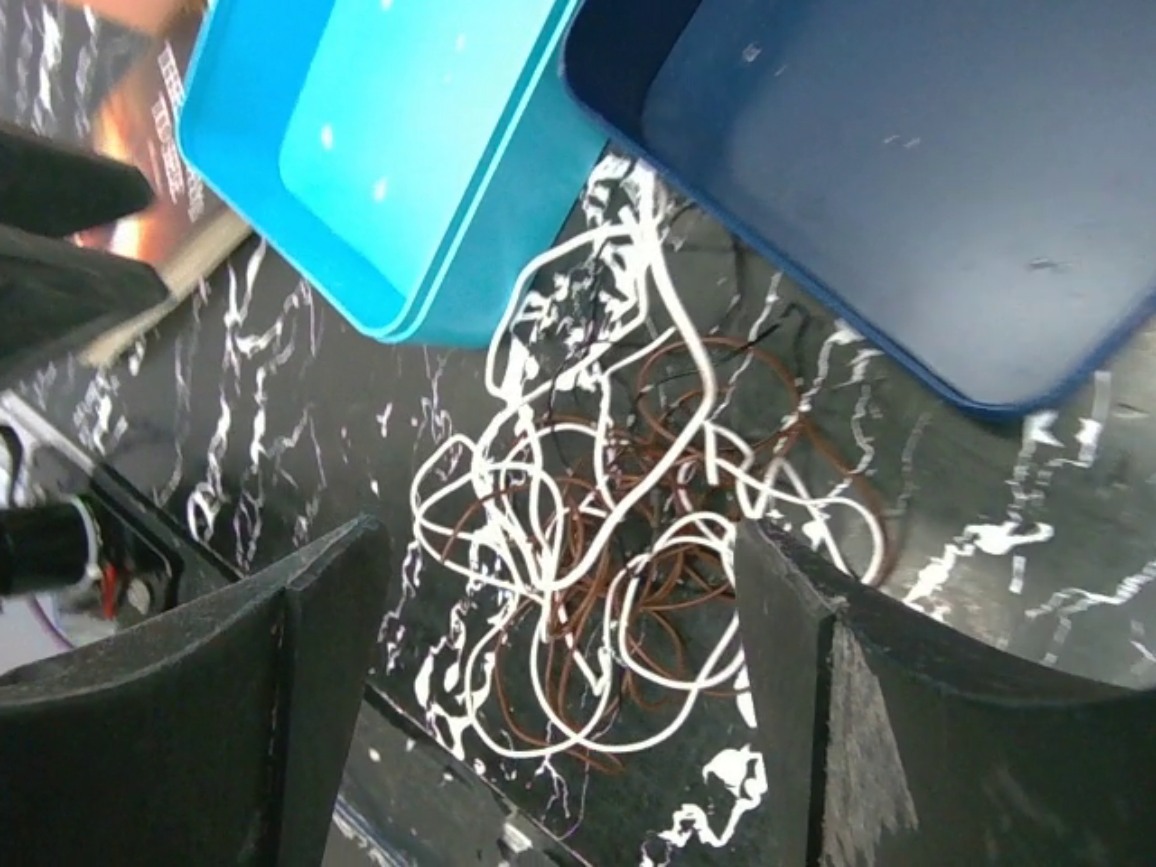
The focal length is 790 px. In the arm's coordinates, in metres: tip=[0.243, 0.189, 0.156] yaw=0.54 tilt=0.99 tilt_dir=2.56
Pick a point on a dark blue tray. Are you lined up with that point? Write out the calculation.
Dark blue tray: at (987, 161)
Where the gripper would land, going straight down: (803, 484)
Error right in the image ≈ 0.059 m
Error up in the image ≈ 0.100 m
Image right, in the arm's axes = (cos(yaw), sin(yaw)) = (cos(0.54), sin(0.54)) = (0.858, 0.514)
Image up, in the arm's axes = (-sin(yaw), cos(yaw)) = (-0.514, 0.858)
Move = error right · image right + error up · image up = 0.059 · (0.858, 0.514) + 0.100 · (-0.514, 0.858) = (-0.001, 0.116) m
Goal = tip + move = (0.243, 0.189) + (-0.001, 0.116) = (0.242, 0.305) m
Distance to move = √((-0.001)² + 0.116²) = 0.116 m
Lined up (within 0.02 m)? 0.116 ≥ 0.02, so no
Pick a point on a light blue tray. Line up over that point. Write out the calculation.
Light blue tray: at (385, 130)
Where the gripper would land, going straight down: (803, 484)
Error right in the image ≈ -0.198 m
Error up in the image ≈ 0.161 m
Image right, in the arm's axes = (cos(yaw), sin(yaw)) = (cos(0.54), sin(0.54)) = (0.858, 0.514)
Image up, in the arm's axes = (-sin(yaw), cos(yaw)) = (-0.514, 0.858)
Move = error right · image right + error up · image up = -0.198 · (0.858, 0.514) + 0.161 · (-0.514, 0.858) = (-0.253, 0.036) m
Goal = tip + move = (0.243, 0.189) + (-0.253, 0.036) = (-0.010, 0.225) m
Distance to move = √((-0.253)² + 0.036²) = 0.256 m
Lined up before the move (within 0.02 m)? 0.256 ≥ 0.02, so no
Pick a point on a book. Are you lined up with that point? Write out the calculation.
Book: at (183, 233)
Where the gripper would land, going straight down: (803, 484)
Error right in the image ≈ -0.348 m
Error up in the image ≈ 0.130 m
Image right, in the arm's axes = (cos(yaw), sin(yaw)) = (cos(0.54), sin(0.54)) = (0.858, 0.514)
Image up, in the arm's axes = (-sin(yaw), cos(yaw)) = (-0.514, 0.858)
Move = error right · image right + error up · image up = -0.348 · (0.858, 0.514) + 0.130 · (-0.514, 0.858) = (-0.365, -0.067) m
Goal = tip + move = (0.243, 0.189) + (-0.365, -0.067) = (-0.122, 0.122) m
Distance to move = √((-0.365)² + (-0.067)²) = 0.371 m
Lined up (within 0.02 m)? 0.371 ≥ 0.02, so no
